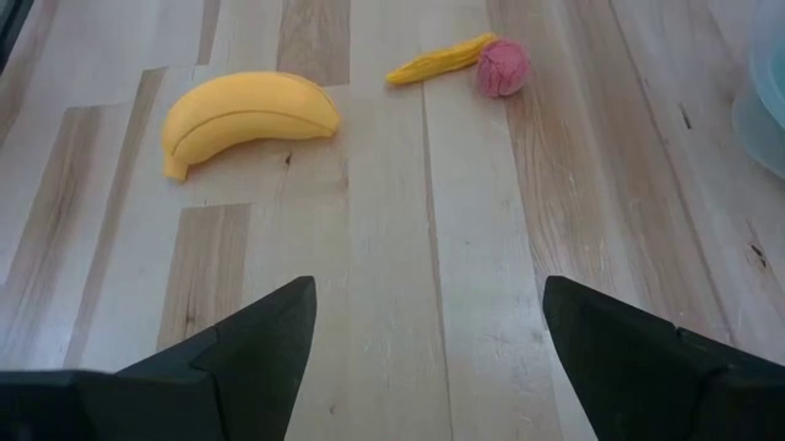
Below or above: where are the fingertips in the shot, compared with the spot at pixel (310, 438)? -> above
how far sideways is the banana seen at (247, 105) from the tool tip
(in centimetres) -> left by 8.4
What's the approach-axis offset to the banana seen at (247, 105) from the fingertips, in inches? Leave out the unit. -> 4.3
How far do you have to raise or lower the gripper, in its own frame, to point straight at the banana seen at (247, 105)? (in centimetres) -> up by 4.1
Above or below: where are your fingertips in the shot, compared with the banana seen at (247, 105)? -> below
